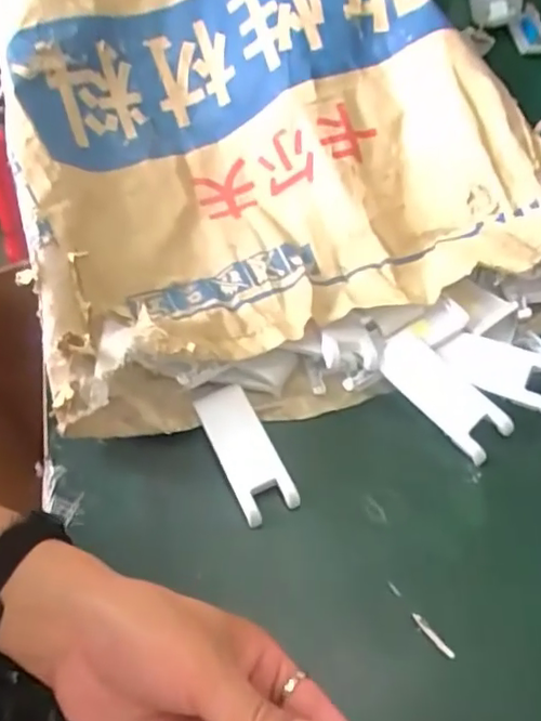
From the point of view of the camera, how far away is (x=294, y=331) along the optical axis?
0.48 metres

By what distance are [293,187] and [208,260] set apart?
0.10 meters

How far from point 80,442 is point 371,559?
224 millimetres

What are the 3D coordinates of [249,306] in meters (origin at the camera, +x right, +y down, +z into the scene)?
(-0.017, -0.043, 0.505)

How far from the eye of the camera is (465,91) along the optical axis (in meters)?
0.51

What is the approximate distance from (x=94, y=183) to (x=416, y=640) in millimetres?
423

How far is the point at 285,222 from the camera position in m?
0.56

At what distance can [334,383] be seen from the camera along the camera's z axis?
1.647ft

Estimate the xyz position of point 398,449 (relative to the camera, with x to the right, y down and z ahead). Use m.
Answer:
(0.093, 0.064, 0.469)

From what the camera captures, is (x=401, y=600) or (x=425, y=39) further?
(x=425, y=39)

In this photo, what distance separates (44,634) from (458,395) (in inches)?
12.38

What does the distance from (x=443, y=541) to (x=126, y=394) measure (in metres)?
0.24

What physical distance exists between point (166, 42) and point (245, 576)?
1.641 feet

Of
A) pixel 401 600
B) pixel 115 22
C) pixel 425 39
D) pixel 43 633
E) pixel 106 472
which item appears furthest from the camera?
pixel 115 22

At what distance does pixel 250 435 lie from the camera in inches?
18.36

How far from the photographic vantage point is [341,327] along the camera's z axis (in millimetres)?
488

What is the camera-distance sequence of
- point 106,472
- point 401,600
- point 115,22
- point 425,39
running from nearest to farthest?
1. point 401,600
2. point 106,472
3. point 425,39
4. point 115,22

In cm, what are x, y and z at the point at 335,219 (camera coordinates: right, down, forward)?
(5.5, -11.9, 53.7)

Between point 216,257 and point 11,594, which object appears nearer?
point 11,594

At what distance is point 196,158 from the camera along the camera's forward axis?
585mm

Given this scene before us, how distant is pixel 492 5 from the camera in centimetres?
80.0

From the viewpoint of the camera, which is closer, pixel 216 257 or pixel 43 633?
pixel 43 633

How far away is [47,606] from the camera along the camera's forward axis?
29.8 cm
